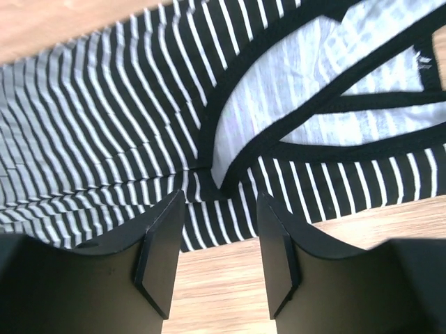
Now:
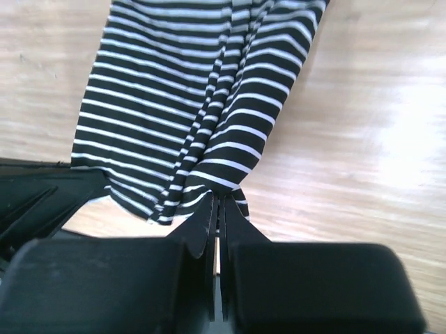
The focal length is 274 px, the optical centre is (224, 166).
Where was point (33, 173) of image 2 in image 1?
moved
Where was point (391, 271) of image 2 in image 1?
on the gripper
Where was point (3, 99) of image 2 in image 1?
out of view
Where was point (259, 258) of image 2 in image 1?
on the gripper
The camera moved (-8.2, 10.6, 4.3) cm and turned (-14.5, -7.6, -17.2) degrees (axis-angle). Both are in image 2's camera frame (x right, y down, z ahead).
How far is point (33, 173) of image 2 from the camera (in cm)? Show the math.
Same point in image 1: it moved, so can't triangulate
Depth ≈ 17.2 cm
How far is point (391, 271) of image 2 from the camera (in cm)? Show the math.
Same point in image 1: it moves with the camera, so can't triangulate
Depth ≈ 3.2 cm
